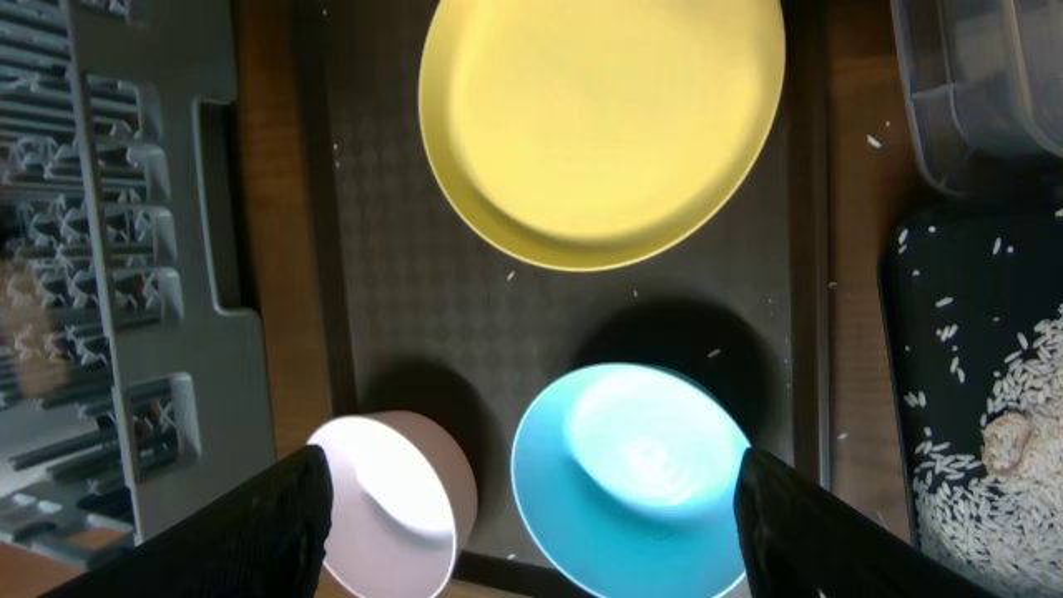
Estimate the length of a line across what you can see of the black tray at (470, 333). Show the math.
Actual span ≈ 30.4 cm
Edge pixels: (323, 298), (828, 291)
Span in pixels = √((828 − 323)² + (298 − 291)²) = 505 px
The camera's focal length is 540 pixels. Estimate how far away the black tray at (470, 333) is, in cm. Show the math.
Depth = focal length × actual span ÷ span in pixels = 540 × 30.4 ÷ 505 = 32.5 cm
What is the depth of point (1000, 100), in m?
0.207
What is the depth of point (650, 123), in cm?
26.6
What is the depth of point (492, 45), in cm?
29.4
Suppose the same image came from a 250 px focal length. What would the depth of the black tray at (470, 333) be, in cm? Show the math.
Depth = focal length × actual span ÷ span in pixels = 250 × 30.4 ÷ 505 = 15.0 cm
